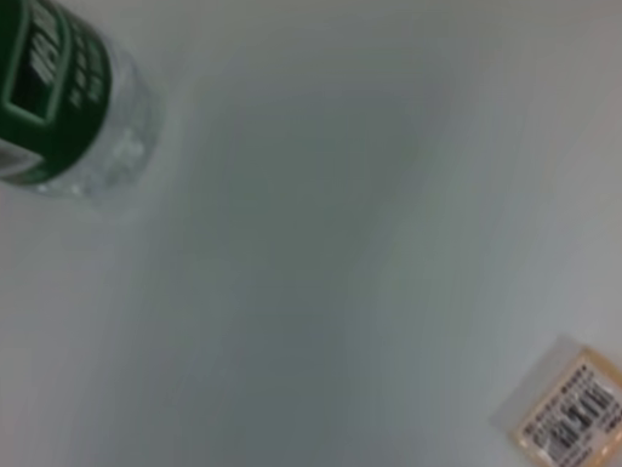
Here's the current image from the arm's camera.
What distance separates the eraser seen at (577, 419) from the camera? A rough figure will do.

0.19 m

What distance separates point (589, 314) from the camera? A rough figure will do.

0.20 m

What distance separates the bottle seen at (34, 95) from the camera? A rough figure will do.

0.21 m

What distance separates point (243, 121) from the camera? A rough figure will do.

0.25 m

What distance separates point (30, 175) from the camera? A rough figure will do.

0.23 m

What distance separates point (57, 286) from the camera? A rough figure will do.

0.27 m

